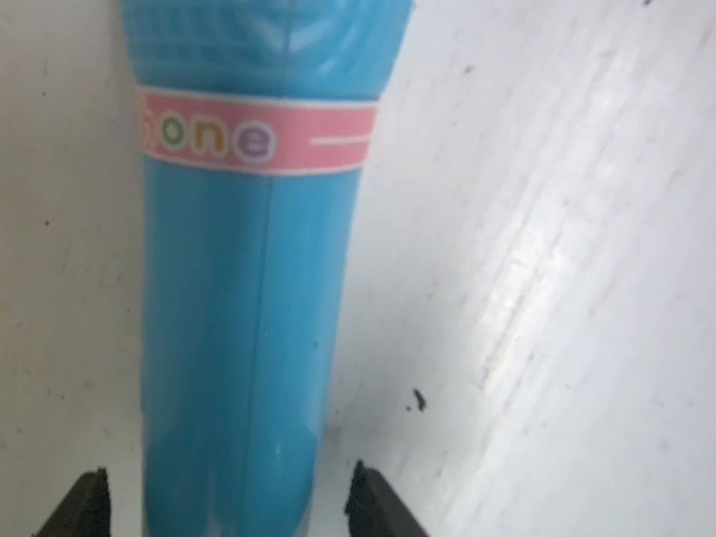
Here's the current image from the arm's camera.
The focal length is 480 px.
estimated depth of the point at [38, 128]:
0.094 m
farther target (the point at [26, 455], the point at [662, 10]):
the point at [26, 455]
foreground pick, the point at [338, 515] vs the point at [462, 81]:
the point at [462, 81]
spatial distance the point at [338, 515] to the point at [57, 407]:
0.074 m
